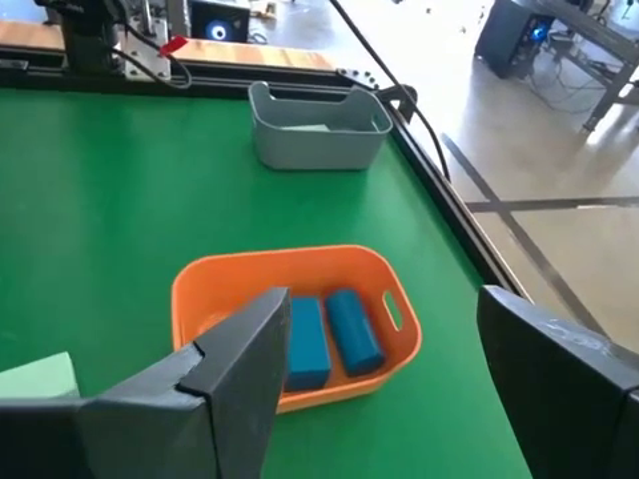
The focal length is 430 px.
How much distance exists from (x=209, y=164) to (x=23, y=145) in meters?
0.173

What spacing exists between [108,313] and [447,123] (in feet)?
7.993

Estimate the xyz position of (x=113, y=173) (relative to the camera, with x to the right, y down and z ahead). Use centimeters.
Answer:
(-19.7, -6.4, 43.2)

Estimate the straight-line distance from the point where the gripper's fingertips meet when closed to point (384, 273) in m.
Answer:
0.219

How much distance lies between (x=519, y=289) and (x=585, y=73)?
358.9 centimetres

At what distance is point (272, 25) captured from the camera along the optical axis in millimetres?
2994

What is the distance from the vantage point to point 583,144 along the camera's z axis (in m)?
2.625

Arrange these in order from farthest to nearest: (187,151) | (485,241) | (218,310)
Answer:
(187,151) → (485,241) → (218,310)

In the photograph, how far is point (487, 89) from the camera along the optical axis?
2940 millimetres

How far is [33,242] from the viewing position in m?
0.359

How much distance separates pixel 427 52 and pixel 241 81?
3.085m

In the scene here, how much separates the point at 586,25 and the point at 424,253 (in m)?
3.294

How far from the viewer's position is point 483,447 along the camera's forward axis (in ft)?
0.970

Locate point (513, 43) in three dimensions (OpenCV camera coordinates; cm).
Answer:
(139.3, -141.2, 298.3)

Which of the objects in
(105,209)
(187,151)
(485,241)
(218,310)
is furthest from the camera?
(187,151)

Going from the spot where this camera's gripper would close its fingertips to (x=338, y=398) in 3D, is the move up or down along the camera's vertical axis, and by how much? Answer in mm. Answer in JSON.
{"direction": "down", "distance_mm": 90}

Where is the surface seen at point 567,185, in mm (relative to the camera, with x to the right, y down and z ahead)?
(1343, -292, 2229)

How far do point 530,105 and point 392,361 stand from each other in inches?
123.22

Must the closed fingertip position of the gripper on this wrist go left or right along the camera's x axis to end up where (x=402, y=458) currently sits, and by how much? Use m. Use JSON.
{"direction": "right", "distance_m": 0.036}

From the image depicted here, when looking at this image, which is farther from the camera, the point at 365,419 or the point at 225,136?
the point at 225,136

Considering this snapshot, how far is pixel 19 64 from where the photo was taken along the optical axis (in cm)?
49.7

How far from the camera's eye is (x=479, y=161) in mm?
2224

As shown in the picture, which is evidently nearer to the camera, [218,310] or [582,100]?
[218,310]

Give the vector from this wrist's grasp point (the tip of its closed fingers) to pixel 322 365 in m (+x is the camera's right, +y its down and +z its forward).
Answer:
(-0.017, 0.065, 0.178)

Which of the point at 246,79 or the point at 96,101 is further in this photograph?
the point at 246,79

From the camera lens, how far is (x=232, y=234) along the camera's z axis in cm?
40.1

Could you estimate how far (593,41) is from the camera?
2.816 meters
